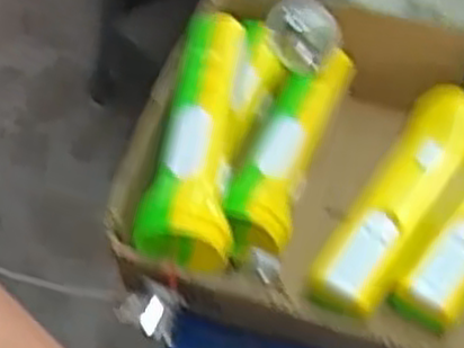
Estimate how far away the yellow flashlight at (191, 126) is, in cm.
49.4
